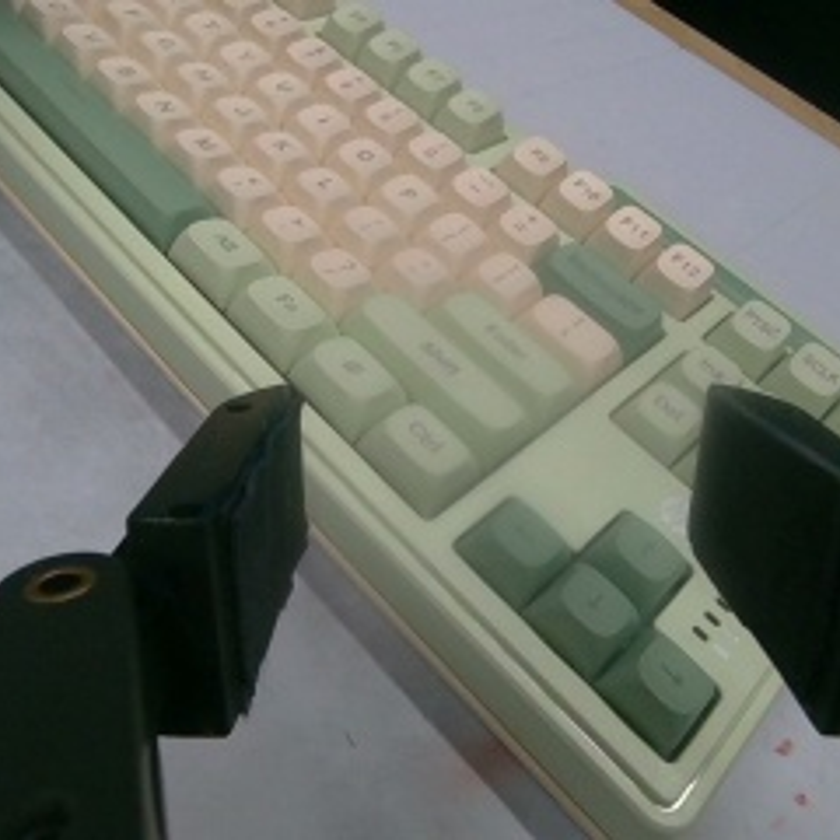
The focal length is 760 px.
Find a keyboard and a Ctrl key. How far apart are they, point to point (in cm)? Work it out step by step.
Keyboard: at (334, 236), depth ≈ 20.1 cm
Ctrl key: at (418, 453), depth ≈ 16.0 cm
Difference in the image plane ≈ 6.0 cm
Depth difference = 20.1 - 16.0 = 4.1 cm
Straight-line distance = √(difference in the image plane² + depth difference²) = √(6.0² + 4.1²) = 7.3 cm
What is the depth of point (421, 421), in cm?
16.5
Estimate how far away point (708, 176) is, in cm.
34.4
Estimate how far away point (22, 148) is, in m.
0.200
